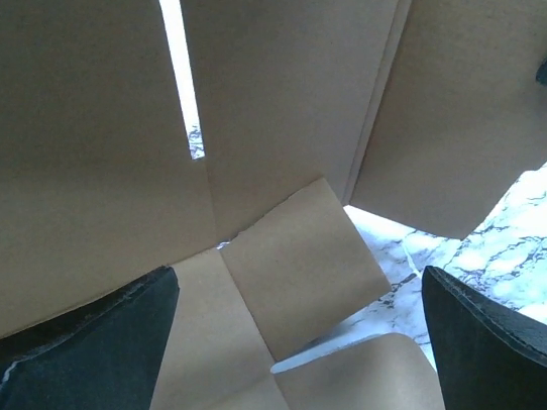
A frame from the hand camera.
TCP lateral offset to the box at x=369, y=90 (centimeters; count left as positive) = -2.6
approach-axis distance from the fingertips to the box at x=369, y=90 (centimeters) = 5.2
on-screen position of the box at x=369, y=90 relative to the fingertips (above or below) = above
